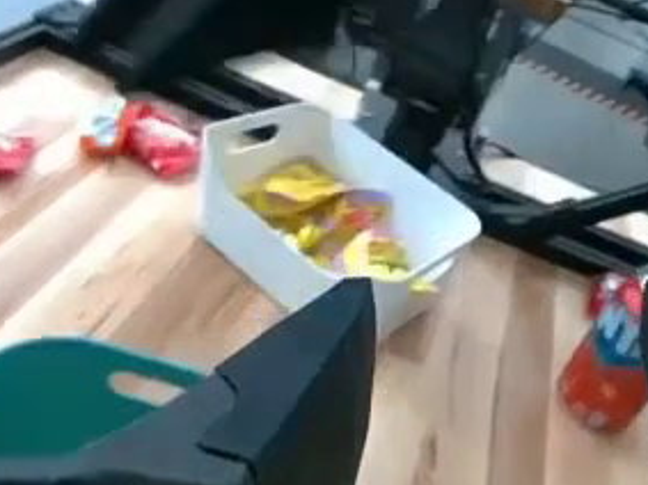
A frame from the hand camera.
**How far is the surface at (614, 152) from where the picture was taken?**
2936 millimeters.

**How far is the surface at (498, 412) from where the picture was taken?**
536 millimeters.

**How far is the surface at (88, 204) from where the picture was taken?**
596 millimeters.

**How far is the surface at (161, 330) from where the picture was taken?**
516 millimeters.

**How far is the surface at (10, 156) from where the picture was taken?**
597 millimeters.

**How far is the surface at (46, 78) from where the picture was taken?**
710 millimeters.

